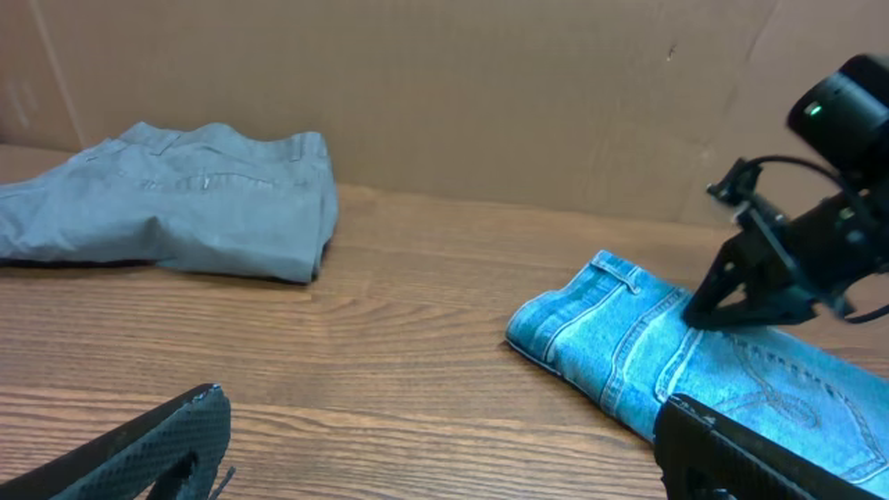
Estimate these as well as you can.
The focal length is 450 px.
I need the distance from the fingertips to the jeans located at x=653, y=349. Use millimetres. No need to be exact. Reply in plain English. 302 mm from the fingertips.
